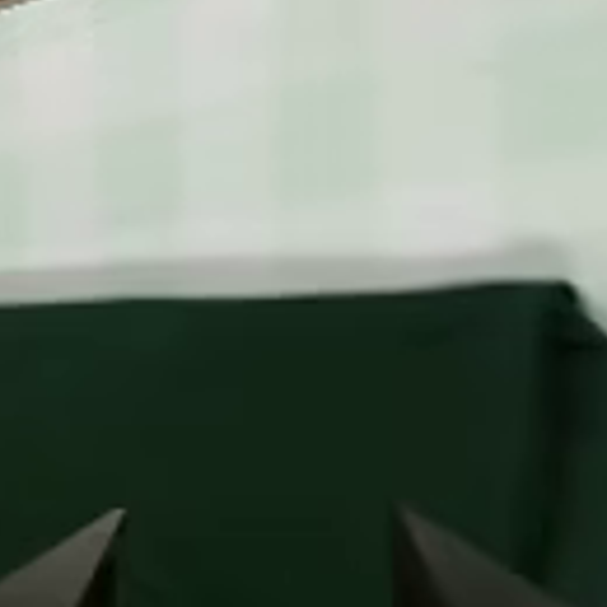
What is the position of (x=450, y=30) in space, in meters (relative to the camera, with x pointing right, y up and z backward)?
(0.045, 0.084, -0.333)

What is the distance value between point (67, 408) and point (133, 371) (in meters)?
0.03

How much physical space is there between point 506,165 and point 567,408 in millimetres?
73

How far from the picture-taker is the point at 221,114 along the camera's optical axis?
377mm

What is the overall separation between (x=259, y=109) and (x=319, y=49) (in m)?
0.03

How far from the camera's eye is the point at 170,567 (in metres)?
0.36

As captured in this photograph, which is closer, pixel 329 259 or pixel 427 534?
pixel 427 534

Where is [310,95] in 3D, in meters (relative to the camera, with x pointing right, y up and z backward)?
(0.002, 0.069, -0.359)

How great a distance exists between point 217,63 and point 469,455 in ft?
0.54

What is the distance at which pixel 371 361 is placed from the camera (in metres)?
0.33

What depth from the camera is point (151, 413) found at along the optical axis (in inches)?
14.56

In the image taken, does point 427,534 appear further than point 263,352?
No

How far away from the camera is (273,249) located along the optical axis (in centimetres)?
36.3

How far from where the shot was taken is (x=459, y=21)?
0.33 m

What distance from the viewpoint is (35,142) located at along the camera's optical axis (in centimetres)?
42.3

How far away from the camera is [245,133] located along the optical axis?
0.37 m

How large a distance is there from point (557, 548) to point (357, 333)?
0.09m

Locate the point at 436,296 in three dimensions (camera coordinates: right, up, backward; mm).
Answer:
(40, 2, -326)

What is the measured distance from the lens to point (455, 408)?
1.046ft

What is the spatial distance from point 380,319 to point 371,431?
3.5cm
